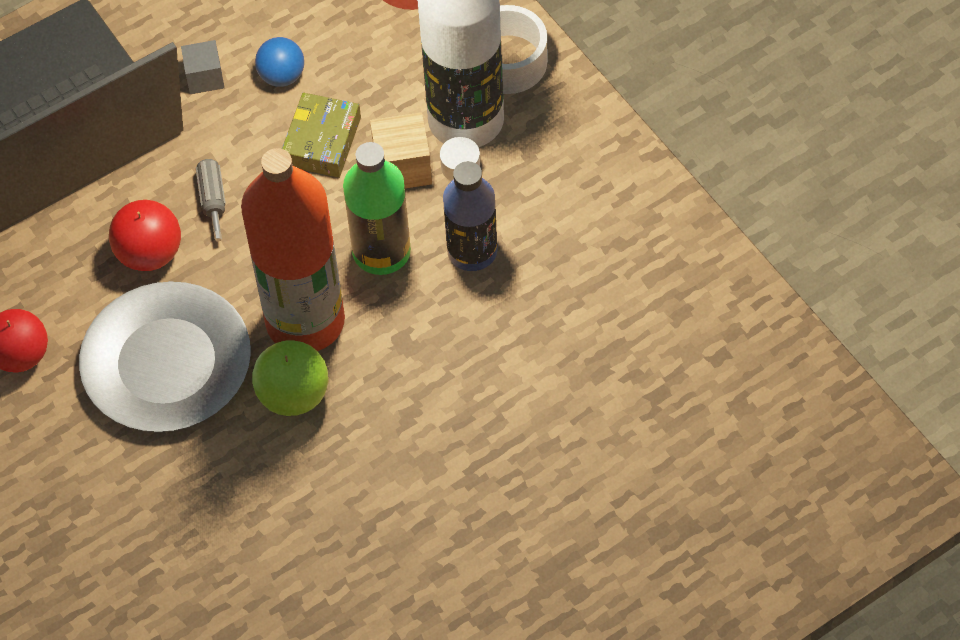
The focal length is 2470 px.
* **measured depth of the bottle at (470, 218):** 8.7 ft
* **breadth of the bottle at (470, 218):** 0.2 ft
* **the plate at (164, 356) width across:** 0.6 ft
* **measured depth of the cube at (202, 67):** 9.3 ft
